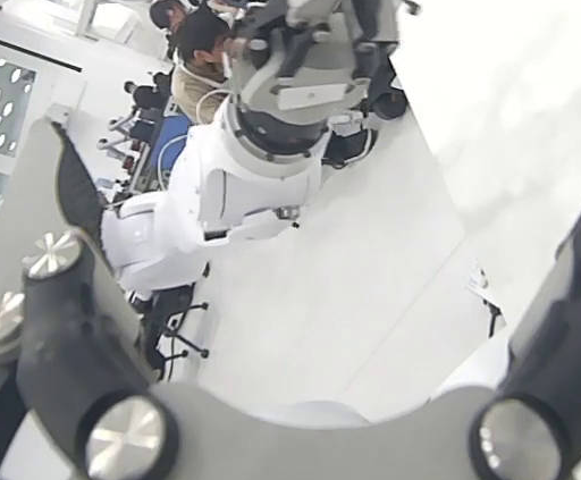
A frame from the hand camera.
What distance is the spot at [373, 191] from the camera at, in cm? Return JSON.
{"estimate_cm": 218.5}
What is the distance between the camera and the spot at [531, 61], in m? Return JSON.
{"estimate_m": 0.346}
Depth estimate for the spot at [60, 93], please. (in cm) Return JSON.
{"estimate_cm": 529.2}
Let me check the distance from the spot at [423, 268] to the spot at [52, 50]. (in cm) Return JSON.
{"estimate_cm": 482.7}
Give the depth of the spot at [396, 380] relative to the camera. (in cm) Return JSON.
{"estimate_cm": 181.6}
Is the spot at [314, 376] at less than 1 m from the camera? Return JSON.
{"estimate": false}
